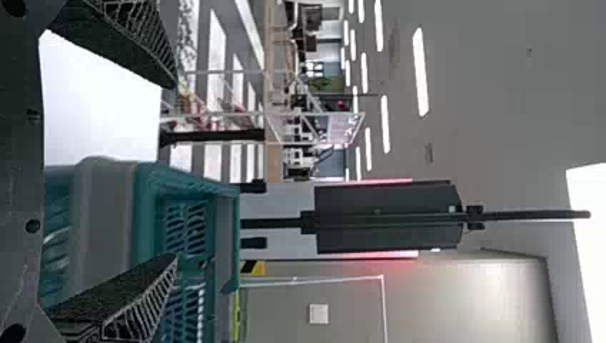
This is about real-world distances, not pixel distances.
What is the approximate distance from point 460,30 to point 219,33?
2.834 meters

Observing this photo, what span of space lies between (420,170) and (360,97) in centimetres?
279.3

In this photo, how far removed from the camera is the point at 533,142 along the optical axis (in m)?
2.277

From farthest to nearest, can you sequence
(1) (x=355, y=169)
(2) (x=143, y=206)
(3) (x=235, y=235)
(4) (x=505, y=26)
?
(1) (x=355, y=169) → (4) (x=505, y=26) → (3) (x=235, y=235) → (2) (x=143, y=206)

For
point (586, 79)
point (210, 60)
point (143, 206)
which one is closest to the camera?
point (143, 206)

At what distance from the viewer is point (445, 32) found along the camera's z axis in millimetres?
3845

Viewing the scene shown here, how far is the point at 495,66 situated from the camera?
2802 mm

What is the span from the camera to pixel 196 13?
10.171ft

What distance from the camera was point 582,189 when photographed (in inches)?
68.65

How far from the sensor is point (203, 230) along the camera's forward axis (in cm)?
53.6

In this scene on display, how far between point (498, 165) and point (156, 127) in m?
2.821

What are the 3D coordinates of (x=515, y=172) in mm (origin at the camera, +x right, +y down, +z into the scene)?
(1700, 16, 2460)

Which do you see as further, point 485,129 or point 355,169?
point 355,169

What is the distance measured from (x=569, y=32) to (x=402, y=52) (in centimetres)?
364.6

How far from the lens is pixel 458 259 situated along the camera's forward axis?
7.170ft

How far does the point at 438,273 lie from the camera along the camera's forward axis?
2111 mm

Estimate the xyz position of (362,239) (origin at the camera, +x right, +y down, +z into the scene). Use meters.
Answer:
(0.289, 0.338, 1.514)

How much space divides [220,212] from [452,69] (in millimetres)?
3831

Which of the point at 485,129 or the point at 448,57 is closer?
the point at 485,129

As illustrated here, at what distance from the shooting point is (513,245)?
7.844ft

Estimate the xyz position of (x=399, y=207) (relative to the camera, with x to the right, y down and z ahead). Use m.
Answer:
(0.459, 0.180, 1.474)

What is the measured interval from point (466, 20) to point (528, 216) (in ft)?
9.183

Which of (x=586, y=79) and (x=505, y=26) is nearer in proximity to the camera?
(x=586, y=79)
